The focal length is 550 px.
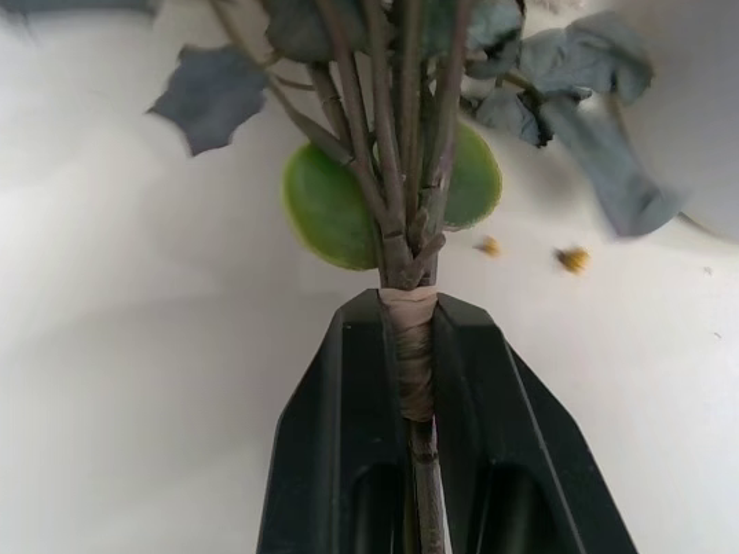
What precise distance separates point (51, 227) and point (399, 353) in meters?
0.088

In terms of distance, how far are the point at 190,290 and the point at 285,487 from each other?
0.072 metres

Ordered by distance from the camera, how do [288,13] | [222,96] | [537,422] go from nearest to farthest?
[537,422]
[288,13]
[222,96]

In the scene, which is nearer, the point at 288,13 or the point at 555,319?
the point at 288,13

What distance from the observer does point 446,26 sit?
93 millimetres

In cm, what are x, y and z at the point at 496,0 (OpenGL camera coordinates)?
(2.3, 5.0, -9.7)

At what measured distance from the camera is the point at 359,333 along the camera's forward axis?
0.081 m

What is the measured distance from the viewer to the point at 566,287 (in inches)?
5.35

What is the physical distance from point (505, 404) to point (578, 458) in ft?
0.034

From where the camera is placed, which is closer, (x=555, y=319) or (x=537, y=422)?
(x=537, y=422)

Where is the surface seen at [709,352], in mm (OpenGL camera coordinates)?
(86, -19, -139)

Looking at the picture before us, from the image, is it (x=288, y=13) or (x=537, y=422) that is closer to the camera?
(x=537, y=422)

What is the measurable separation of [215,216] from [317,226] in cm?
3.7

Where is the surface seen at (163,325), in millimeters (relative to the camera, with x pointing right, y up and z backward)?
(-47, -11, -122)

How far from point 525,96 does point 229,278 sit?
83 mm

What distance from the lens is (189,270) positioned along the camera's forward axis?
12.4 centimetres

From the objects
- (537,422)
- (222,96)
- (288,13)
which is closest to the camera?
(537,422)

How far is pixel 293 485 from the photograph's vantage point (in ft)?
0.202

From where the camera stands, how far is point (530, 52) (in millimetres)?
124

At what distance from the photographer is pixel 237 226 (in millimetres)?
125

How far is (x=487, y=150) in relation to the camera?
4.18 inches

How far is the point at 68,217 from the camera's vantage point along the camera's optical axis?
4.83 inches

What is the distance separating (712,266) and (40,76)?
6.82 inches
